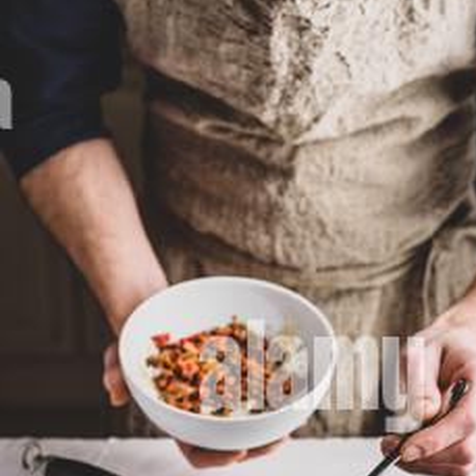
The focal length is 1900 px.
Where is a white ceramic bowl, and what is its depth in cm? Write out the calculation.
Position in the image: (208, 314)
Edge pixels: (119, 350), (335, 360)
Size in pixels = sqrt((335 - 119)**2 + (360 - 350)**2) = 216 px
Real size ~ 16.1 cm
Depth = focal length * real size / size in pixels = 1900 * 16.1 / 216 = 141.6 cm
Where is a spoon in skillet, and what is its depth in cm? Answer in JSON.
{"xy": [377, 474], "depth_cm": 121.2}
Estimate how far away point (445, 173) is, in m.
1.614
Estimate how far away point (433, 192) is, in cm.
161.3
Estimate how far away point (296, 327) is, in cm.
141.3
